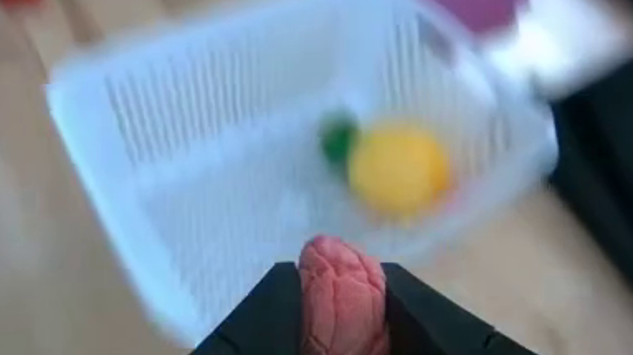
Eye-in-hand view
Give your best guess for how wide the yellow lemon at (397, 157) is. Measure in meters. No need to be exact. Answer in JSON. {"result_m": 0.06}
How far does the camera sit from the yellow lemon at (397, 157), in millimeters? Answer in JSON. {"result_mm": 297}
